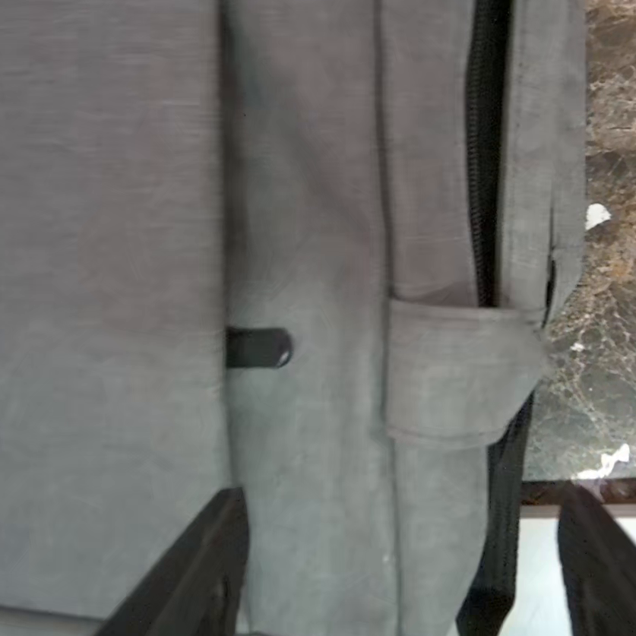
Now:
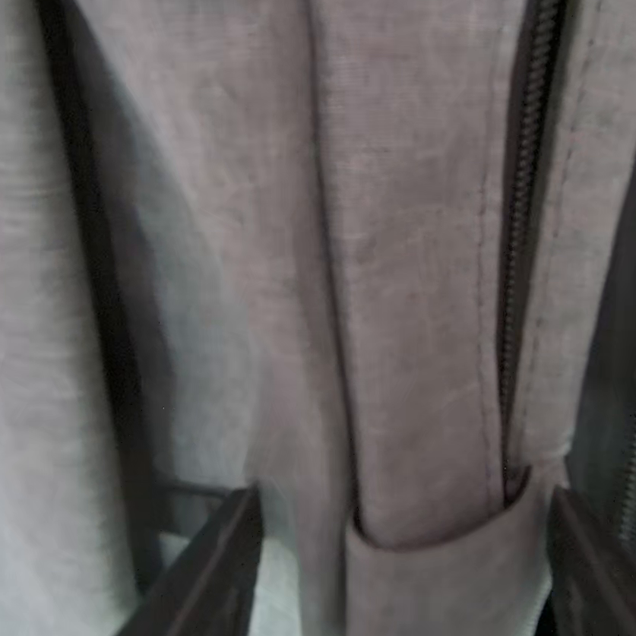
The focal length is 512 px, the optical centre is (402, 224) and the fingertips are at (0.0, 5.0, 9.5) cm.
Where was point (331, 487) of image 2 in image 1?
[379, 273]
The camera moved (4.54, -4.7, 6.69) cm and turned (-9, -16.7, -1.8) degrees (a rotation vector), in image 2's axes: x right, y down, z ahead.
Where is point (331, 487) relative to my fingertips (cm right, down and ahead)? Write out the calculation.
Same point in image 1: (379, 273)
Lens distortion: small
With the camera's turn undone = (379, 273) rotated by (9, 16.7, 1.8) degrees = (531, 194)
Shift in y = 194 - 487 = -293 px
Pixels from centre = 194 - 224 = -30 px
Depth = (focal length · move down - pixels from centre · move ahead) / shift = (512 · (-4.7) - (-30) · 6.69) / (-293) = (-2406.4 - (-200.7)) / (-293) = -2205.7 / (-293) = 7.5 cm
Right of the camera ≈ -1.0 cm
Down from the camera ≈ 3.6 cm
Offset = (right, down, depth) - fingertips = (-1.0, 3.6, 7.5) - (0.0, 5.0, 9.5) = (-1.0, -1.4, -2.0) cm
Is that point where the fingertips would close? no
